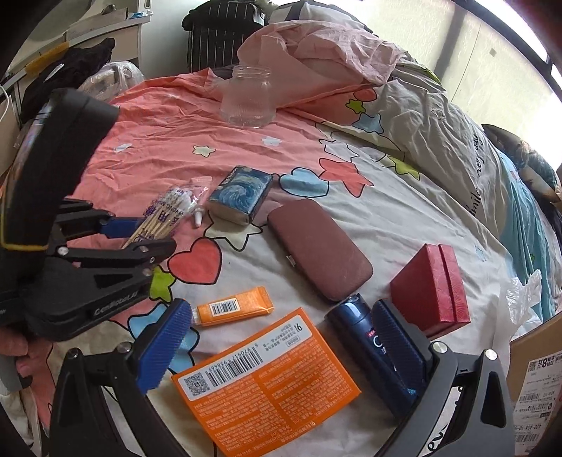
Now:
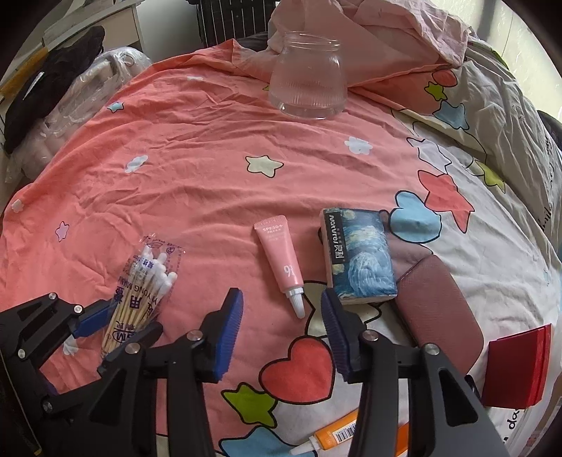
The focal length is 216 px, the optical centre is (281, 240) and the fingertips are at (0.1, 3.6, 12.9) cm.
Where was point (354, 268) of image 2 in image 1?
[227, 189]
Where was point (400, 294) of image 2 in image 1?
[272, 218]
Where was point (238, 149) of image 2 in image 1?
[190, 142]
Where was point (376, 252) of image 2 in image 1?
[249, 188]
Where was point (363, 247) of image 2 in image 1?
[241, 183]
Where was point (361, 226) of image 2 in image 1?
[249, 176]
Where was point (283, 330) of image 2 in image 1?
[189, 233]
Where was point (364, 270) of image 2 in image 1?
[232, 192]
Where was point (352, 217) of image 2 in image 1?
[246, 170]
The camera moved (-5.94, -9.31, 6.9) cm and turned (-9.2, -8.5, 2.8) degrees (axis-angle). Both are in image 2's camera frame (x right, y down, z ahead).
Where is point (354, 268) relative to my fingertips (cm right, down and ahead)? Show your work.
Match in image 1: (227, 189)
Lens distortion: small
Without the rotation = (227, 189) rotated by (9.2, 8.5, -2.8) degrees = (255, 155)
Disparity in y = 155 - 268 = -113 px
Pixels from centre = 155 - 240 = -85 px
Depth = (focal length * move down - pixels from centre * move ahead) / disparity = (216 * (-9.31) - (-85) * 6.9) / (-113) = (-2010.96 - (-586.5)) / (-113) = -1424.46 / (-113) = 12.6 cm
Right of the camera: about 4.4 cm
Down from the camera: about 1.7 cm
Offset = (right, down, depth) - fingertips = (4.4, 1.7, 12.6) - (0.1, 3.6, 12.9) = (4.3, -1.9, -0.3) cm
Between the fingers? no
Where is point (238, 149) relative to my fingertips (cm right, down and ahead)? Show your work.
Match in image 1: (190, 142)
Lens distortion: too large to triangulate
Estimated depth: about 19.4 cm
Right of the camera: about -4.2 cm
Down from the camera: about -8.8 cm
Offset = (right, down, depth) - fingertips = (-4.2, -8.8, 19.4) - (0.1, 3.6, 12.9) = (-4.3, -12.4, 6.5) cm
Between the fingers? no
